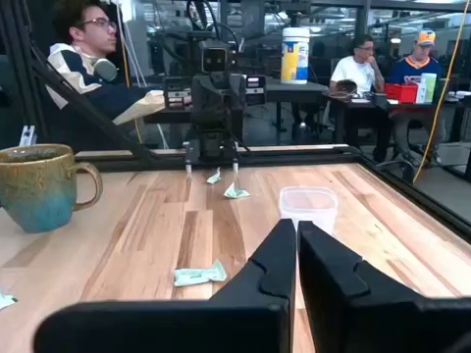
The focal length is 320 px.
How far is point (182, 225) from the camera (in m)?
0.494
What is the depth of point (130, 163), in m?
0.724
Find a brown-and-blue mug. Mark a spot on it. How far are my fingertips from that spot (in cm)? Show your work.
Where the fingertips would meet: pixel (300, 232), depth ~ 10.9 cm
Brown-and-blue mug: pixel (39, 184), depth ~ 42.3 cm
Ahead = object depth - fingertip depth = 42.3 - 10.9 = 31.4 cm
Right of the fingertips ~ -31.9 cm
Down from the fingertips ~ -0.9 cm
Straight-line distance = sqrt(ahead**2 + right**2 + down**2) = sqrt(31.4**2 + (-31.9)**2 + (-0.9)**2) = 44.8 cm
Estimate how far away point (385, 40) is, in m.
3.605
